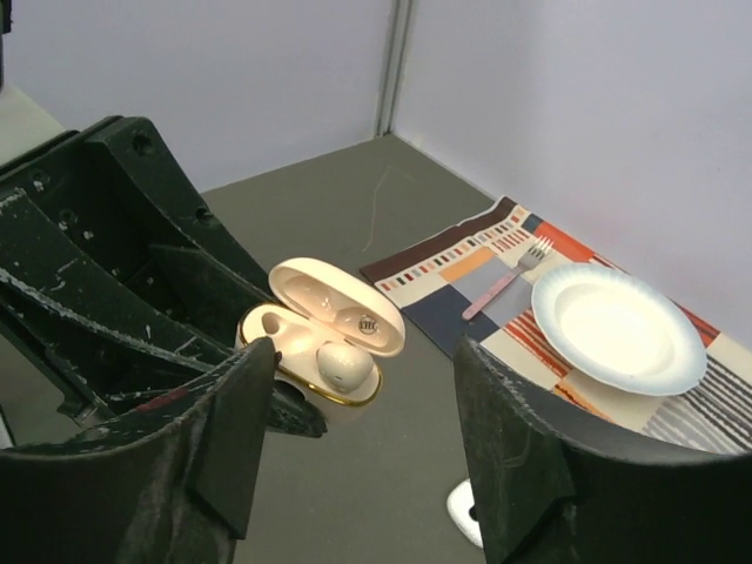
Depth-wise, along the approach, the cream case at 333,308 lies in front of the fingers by 2.1 centimeters.
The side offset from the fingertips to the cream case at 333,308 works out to 1.2 centimeters to the left.
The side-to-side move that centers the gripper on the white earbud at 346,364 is 0.6 centimeters to the left.
